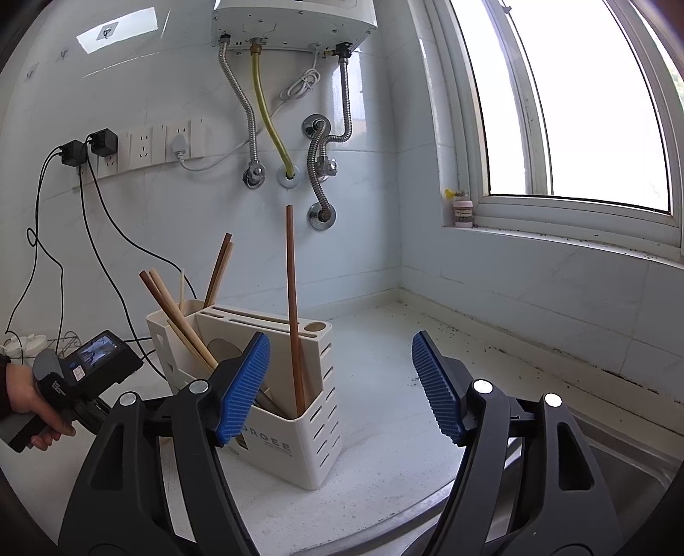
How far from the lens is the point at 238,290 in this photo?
53.2cm

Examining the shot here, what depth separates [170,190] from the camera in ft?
1.413

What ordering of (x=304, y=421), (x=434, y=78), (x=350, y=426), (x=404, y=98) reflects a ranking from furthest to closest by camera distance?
(x=404, y=98), (x=434, y=78), (x=350, y=426), (x=304, y=421)

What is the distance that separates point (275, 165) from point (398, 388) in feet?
1.574

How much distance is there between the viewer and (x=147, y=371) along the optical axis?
390 millimetres

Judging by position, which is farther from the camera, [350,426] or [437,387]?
[350,426]

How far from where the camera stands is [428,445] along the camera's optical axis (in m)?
0.244

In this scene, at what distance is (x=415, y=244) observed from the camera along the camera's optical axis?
626 mm

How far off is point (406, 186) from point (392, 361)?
41.5 centimetres

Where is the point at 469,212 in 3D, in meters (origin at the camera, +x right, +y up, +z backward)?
(0.272, 0.121, -0.497)

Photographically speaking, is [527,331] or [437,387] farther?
[527,331]

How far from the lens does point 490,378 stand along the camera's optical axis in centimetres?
34.0

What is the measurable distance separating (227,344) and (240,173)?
1.243ft

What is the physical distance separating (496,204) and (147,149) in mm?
725

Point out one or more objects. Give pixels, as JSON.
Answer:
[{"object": "sink", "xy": [620, 471]}]

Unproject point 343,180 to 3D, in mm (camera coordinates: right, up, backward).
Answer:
(7, 207, -578)

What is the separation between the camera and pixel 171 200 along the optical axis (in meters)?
0.435

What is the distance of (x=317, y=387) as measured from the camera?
0.200 metres
